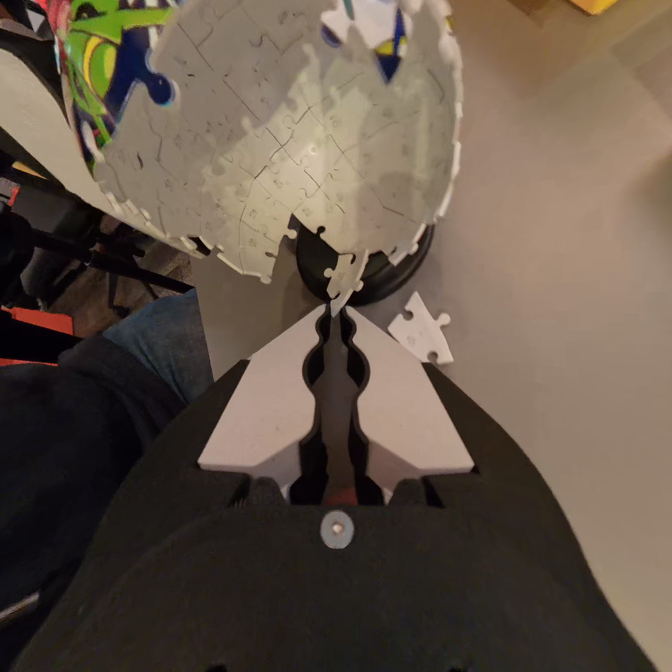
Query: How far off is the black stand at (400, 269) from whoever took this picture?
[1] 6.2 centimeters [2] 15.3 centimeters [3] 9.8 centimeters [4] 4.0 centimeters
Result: 2
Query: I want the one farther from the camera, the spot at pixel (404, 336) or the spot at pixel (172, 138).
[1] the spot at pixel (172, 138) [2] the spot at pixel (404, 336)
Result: 2
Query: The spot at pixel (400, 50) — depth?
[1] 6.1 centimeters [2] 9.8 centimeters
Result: 1
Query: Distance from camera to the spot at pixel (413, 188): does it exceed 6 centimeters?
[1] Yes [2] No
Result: 1
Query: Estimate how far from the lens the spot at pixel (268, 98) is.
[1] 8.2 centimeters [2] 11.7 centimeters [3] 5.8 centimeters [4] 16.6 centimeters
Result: 2
